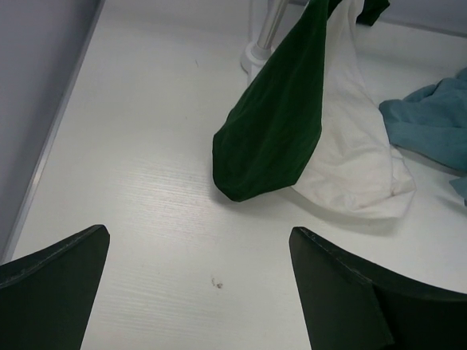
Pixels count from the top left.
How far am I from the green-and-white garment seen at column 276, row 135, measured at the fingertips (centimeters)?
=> 24.2
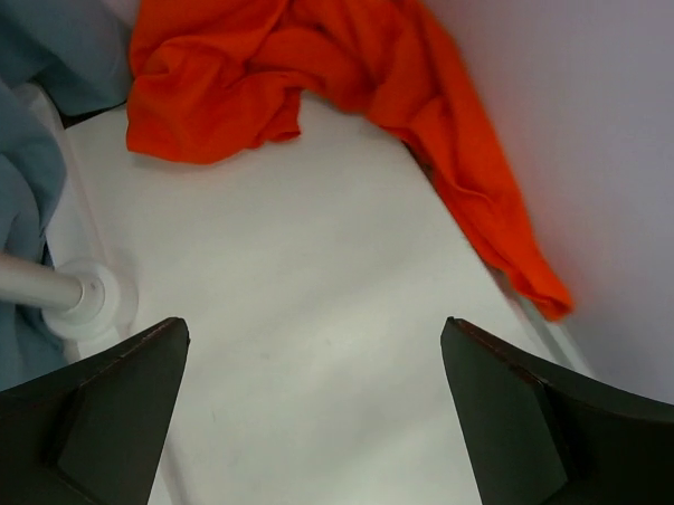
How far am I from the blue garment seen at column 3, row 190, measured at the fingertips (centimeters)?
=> 24.6
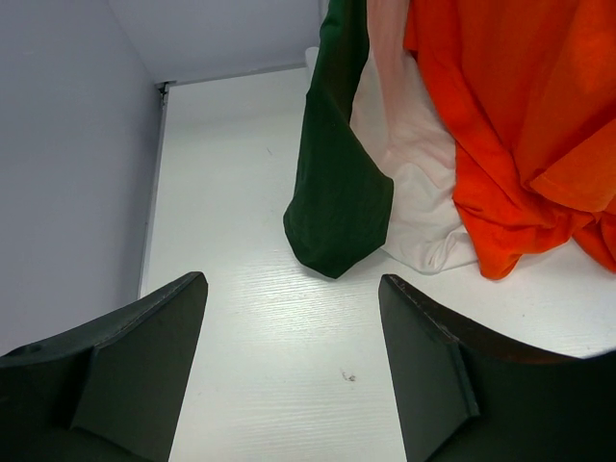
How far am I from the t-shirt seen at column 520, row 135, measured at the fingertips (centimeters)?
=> 44.4
